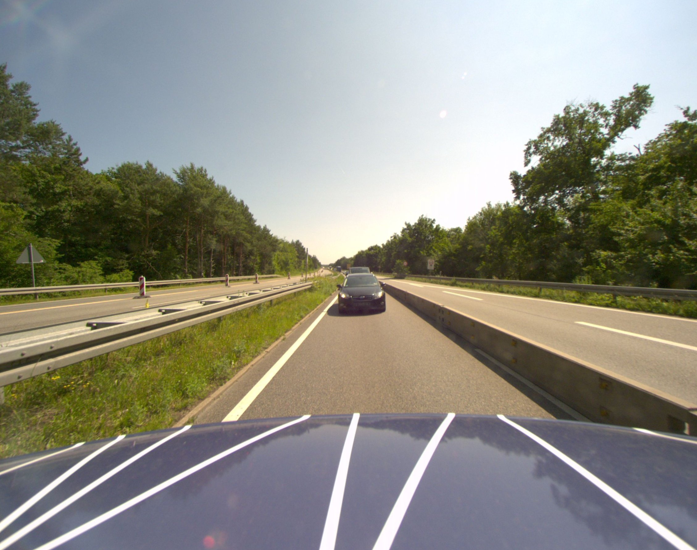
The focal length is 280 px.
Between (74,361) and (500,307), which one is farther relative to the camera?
(500,307)

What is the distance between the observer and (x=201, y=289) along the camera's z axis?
25.5m

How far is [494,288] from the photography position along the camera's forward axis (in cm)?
1836

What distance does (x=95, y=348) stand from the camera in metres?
3.16

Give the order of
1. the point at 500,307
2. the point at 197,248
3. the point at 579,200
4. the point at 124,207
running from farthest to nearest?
the point at 197,248
the point at 579,200
the point at 124,207
the point at 500,307

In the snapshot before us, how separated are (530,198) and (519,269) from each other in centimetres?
948

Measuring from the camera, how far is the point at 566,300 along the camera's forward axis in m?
12.0

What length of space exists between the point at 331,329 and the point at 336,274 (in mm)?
33557

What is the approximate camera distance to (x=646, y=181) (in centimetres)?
1632

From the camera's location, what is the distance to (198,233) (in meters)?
38.7

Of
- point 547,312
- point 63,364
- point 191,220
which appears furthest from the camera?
point 191,220

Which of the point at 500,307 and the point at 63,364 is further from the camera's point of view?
the point at 500,307

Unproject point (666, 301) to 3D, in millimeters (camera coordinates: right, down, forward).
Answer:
(9859, 811, 8356)

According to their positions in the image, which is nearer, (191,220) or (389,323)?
(389,323)

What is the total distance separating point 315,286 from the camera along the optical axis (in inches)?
693

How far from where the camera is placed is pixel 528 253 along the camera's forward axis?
35871 mm

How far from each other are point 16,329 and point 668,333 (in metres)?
16.7

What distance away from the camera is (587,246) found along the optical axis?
2328 centimetres

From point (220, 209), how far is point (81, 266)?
49.8 feet

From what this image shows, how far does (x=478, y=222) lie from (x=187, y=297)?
47.2 meters

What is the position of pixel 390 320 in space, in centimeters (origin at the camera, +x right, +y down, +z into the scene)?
(144, 152, 939)

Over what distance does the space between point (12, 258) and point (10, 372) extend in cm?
2293

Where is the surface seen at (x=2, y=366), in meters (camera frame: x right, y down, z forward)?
(-3.31, 0.88, 2.82)
